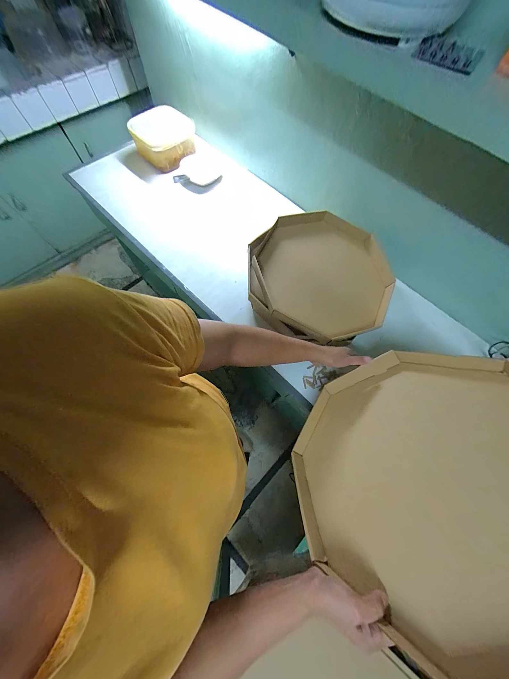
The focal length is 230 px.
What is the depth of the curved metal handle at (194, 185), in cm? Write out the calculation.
Edges: (173, 179), (221, 180)
Real size ~ 19.5 cm
Size in the image = sqrt((221 - 173)**2 + (180 - 179)**2) = 48 px
Distance = focal length * real size / size in the image = 230 * 19.5 / 48 = 93.4 cm
